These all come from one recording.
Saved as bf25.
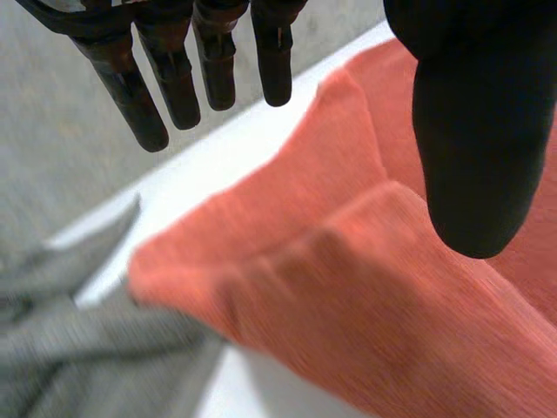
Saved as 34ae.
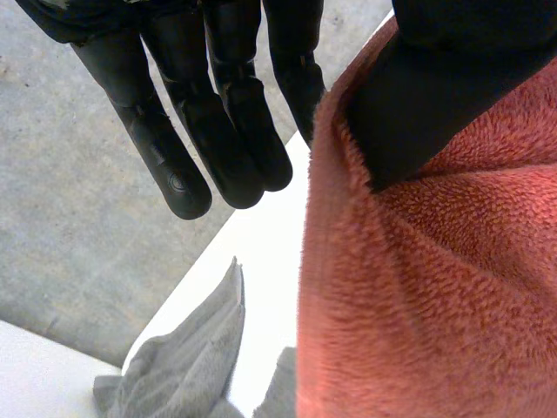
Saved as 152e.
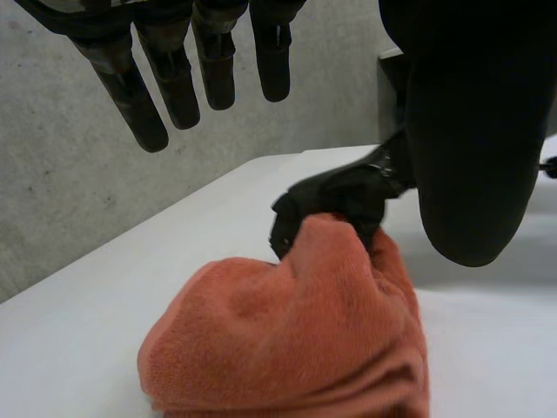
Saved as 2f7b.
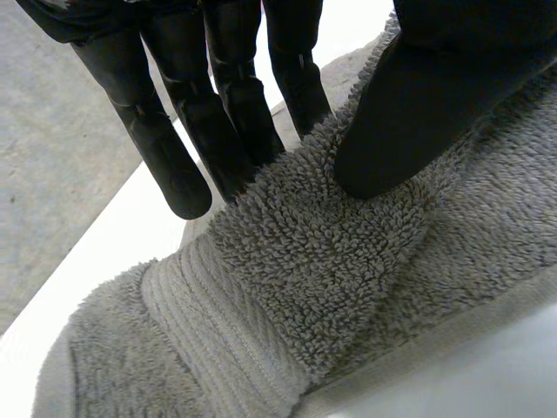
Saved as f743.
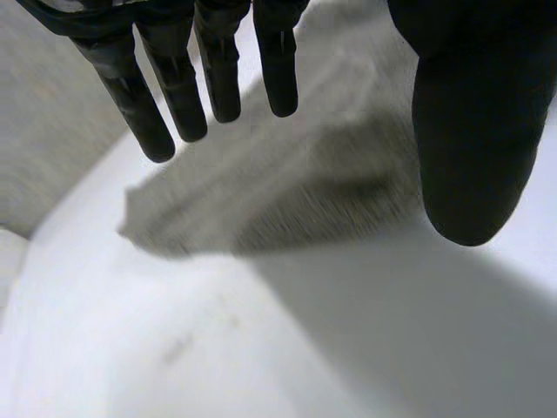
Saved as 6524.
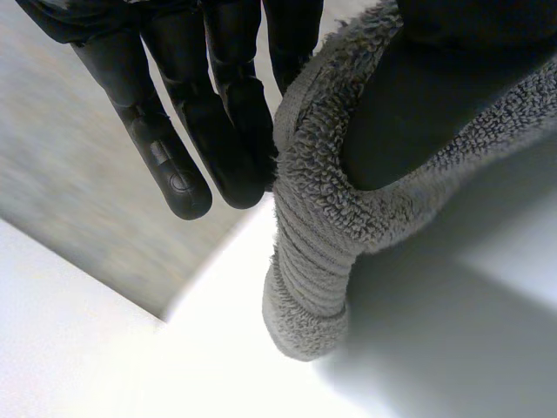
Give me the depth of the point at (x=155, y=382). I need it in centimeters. 48.1 cm, roughly.
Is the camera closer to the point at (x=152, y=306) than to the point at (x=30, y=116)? No
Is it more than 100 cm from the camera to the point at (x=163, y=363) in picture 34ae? No
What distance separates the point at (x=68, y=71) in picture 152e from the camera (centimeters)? Roughly 62.5 cm.
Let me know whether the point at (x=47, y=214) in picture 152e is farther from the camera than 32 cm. Yes
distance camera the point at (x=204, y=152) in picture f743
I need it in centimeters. 37.9 cm from the camera.
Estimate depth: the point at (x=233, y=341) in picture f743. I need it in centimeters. Estimated at 20.3 cm.
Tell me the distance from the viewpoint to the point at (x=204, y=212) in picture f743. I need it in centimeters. Close to 30.7 cm.
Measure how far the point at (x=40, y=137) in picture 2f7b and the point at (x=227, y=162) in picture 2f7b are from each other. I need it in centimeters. Roughly 48.3 cm in a straight line.
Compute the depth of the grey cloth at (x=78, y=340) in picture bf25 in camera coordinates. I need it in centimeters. The camera is 24.6 cm from the grey cloth at (x=78, y=340) in picture bf25.
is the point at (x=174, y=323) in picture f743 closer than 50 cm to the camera Yes
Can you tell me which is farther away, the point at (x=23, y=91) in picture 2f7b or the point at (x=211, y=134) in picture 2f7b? The point at (x=23, y=91) in picture 2f7b, I'd say.
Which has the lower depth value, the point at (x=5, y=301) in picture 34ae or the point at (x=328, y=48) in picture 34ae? Closer: the point at (x=5, y=301) in picture 34ae
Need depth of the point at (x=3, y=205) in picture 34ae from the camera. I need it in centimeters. Roughly 51.3 cm from the viewpoint.
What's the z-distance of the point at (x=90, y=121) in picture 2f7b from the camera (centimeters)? Depth: 51.6 cm.
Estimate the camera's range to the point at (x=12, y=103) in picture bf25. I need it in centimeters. Roughly 57.5 cm.
